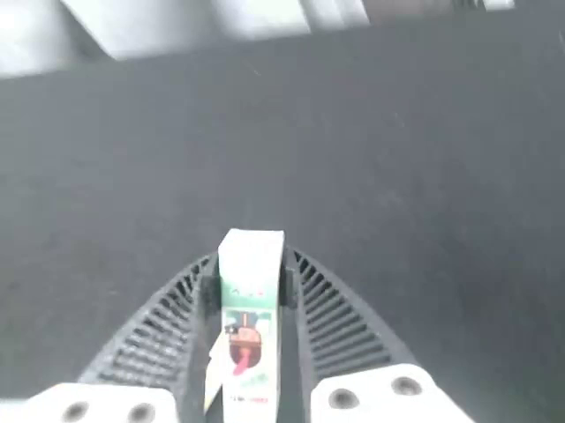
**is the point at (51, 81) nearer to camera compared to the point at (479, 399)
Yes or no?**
no

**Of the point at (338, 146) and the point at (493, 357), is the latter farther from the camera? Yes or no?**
no

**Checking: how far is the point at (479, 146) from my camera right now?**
28.9 centimetres

